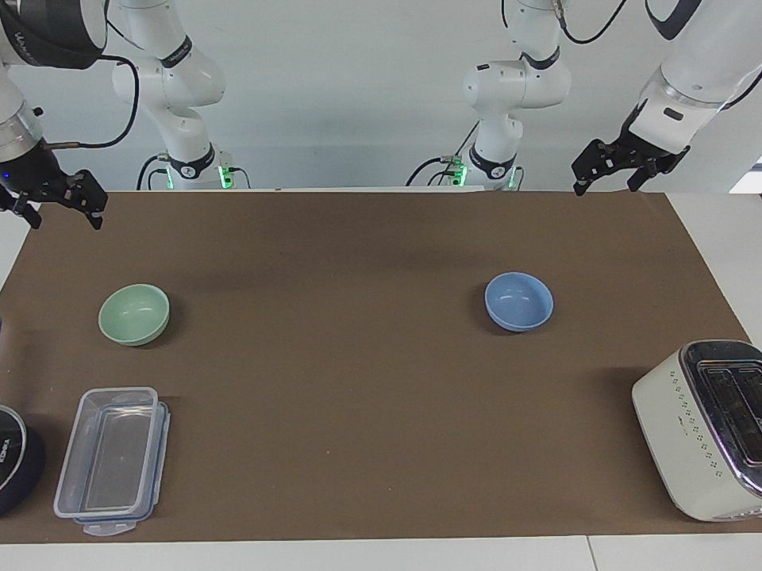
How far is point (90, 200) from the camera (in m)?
0.67
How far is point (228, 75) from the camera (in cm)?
164.2
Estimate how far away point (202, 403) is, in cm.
91.5
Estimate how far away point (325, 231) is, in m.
1.17
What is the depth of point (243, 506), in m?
0.81
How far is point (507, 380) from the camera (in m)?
0.96
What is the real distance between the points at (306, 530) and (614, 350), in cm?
69.9
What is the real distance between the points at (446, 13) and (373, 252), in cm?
87.7
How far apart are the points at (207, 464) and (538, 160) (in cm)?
175.4
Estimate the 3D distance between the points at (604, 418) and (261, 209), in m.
0.87
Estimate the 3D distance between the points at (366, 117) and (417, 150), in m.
0.26
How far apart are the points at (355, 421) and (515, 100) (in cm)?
81.8
